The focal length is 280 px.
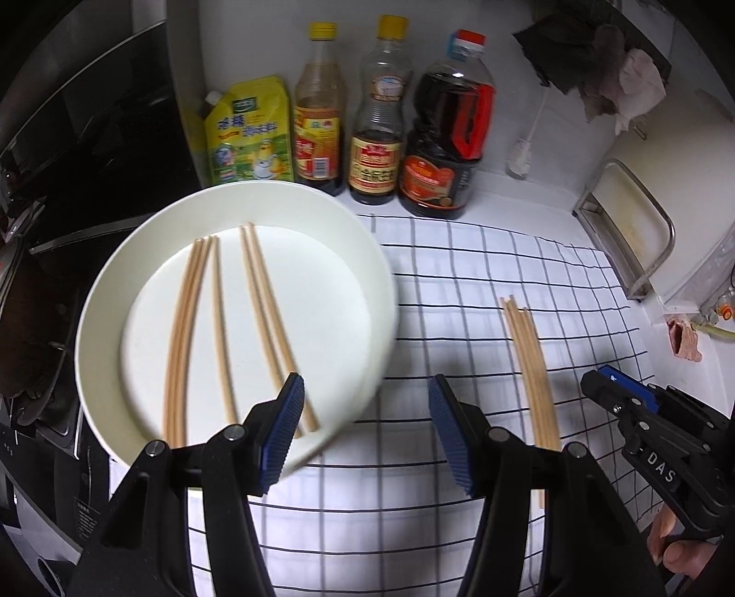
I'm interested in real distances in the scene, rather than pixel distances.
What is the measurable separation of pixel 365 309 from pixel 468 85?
263 millimetres

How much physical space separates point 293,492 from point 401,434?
0.102 metres

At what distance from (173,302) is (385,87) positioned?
0.313m

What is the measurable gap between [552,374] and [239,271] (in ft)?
1.146

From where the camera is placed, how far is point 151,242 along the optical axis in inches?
9.23

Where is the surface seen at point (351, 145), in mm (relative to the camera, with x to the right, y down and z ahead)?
(-20, -203, 310)

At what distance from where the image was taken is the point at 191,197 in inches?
9.55

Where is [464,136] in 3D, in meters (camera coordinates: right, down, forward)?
(0.111, -0.195, 0.263)

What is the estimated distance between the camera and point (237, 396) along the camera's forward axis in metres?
0.198

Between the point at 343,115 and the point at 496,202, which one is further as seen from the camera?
the point at 496,202

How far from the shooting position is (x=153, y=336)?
21.5cm

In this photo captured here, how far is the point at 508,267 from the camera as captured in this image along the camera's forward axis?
1.046ft

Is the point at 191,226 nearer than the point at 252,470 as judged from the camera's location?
No

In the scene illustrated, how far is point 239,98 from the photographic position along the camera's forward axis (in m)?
0.273

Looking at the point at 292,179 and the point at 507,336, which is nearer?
the point at 507,336

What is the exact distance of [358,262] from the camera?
0.253 m

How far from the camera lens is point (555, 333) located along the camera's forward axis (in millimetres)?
281

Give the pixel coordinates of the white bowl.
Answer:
[115, 294]
